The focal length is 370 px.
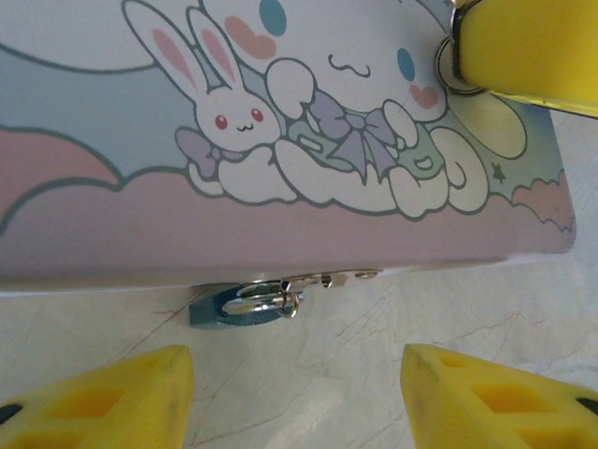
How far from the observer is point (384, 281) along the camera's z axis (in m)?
0.165

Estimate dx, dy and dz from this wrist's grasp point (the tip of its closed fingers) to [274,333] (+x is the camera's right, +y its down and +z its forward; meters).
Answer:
(-0.008, 0.004, 0.040)

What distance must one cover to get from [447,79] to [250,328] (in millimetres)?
97

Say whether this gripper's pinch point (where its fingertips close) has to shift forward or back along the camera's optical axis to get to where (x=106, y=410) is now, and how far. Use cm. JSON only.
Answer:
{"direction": "back", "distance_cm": 2.1}

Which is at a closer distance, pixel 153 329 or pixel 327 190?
pixel 327 190

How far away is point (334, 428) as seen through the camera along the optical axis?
0.447 ft

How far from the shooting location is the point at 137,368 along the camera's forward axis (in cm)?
7.8

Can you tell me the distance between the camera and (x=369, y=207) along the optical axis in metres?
0.069

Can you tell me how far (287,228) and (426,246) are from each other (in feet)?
0.107

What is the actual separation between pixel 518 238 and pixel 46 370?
0.420 feet

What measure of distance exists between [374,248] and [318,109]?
0.027 m

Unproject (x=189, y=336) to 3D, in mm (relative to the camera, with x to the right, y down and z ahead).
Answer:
(-34, 35, 118)

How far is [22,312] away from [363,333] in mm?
118

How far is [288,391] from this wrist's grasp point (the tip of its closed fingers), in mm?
45

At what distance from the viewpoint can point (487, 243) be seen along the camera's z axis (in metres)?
0.085

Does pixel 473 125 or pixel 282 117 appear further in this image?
pixel 473 125

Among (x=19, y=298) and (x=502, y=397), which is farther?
(x=19, y=298)

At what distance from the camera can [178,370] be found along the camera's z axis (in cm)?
8.3

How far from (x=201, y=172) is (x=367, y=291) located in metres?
0.121

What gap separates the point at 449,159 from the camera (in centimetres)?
8.4

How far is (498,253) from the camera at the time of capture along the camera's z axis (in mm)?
86

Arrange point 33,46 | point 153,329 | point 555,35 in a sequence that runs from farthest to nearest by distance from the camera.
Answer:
point 153,329, point 555,35, point 33,46

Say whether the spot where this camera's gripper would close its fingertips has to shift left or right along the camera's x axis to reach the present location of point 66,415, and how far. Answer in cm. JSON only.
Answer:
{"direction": "left", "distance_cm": 4.2}

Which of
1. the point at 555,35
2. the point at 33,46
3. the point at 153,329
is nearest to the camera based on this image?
the point at 33,46

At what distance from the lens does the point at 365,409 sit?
0.145 meters

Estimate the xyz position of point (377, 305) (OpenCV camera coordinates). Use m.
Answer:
(0.037, 0.035, 0.160)

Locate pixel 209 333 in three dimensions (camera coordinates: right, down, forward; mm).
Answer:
(-28, 36, 121)
